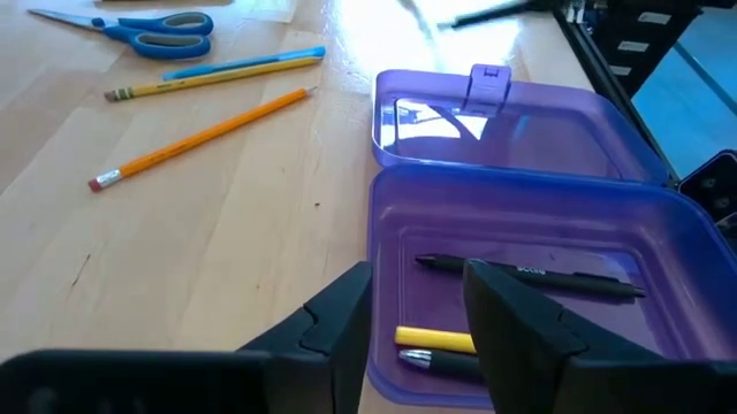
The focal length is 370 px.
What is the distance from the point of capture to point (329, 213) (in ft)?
0.867

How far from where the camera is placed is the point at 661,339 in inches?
8.92

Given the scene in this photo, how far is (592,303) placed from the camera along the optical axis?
241 mm

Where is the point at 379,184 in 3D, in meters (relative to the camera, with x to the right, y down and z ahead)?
(0.005, -0.019, 0.267)

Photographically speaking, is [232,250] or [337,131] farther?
[337,131]

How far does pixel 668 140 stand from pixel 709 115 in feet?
1.359

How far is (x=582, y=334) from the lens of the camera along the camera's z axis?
6.3cm

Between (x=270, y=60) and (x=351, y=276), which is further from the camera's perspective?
(x=270, y=60)

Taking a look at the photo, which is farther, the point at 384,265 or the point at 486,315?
the point at 384,265

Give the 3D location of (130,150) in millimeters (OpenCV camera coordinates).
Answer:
(-182, -46, 279)

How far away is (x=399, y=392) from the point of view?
19.5 cm

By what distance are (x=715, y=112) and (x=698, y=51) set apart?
0.652 m

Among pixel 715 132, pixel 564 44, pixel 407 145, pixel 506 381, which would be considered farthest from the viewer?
pixel 715 132

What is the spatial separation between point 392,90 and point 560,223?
0.192m

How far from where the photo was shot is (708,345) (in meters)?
0.219

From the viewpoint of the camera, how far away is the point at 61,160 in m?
0.267

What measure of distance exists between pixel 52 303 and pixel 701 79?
290.0 cm

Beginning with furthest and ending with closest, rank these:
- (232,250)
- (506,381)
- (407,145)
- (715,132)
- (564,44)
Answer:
1. (715,132)
2. (564,44)
3. (407,145)
4. (232,250)
5. (506,381)

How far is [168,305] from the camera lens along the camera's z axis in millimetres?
215

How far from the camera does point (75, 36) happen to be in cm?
36.0

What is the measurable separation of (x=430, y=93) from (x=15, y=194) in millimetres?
332

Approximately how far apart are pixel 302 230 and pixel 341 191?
0.144ft

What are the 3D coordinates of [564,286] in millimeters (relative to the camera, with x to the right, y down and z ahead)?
(126, 50, 242)
